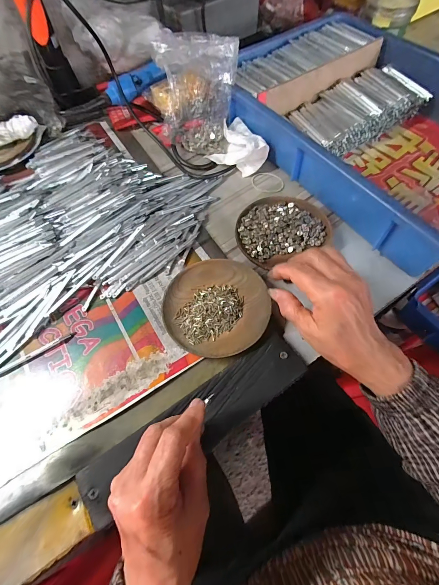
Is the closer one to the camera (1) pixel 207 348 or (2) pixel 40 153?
(1) pixel 207 348

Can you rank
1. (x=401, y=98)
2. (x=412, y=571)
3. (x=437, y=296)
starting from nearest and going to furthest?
(x=412, y=571)
(x=401, y=98)
(x=437, y=296)

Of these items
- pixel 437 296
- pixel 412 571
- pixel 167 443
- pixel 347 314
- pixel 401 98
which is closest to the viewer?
pixel 167 443

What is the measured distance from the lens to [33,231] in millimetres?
345

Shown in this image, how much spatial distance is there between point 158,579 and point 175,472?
0.204 feet

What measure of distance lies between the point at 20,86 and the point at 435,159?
0.631m

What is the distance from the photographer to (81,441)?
0.886ft

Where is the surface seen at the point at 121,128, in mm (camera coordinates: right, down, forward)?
(-166, -280, 489)

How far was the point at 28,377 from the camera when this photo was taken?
0.301 metres

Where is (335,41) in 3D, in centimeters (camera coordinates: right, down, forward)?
(18.5, -40.1, 46.0)

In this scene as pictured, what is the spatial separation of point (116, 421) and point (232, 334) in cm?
14.1

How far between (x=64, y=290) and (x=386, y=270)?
0.384 m

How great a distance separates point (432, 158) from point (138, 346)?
1.606 ft

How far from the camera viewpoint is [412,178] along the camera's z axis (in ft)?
1.338

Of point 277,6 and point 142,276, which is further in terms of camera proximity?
point 277,6

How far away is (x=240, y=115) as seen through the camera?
437 mm

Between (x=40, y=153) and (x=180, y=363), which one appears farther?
(x=40, y=153)

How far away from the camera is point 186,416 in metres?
0.220

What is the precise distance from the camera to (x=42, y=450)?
265mm

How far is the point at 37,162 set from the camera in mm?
427

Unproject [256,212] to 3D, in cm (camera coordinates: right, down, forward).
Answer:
(4.8, -10.4, 37.3)

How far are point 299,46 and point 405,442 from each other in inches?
22.47

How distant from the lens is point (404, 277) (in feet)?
1.105
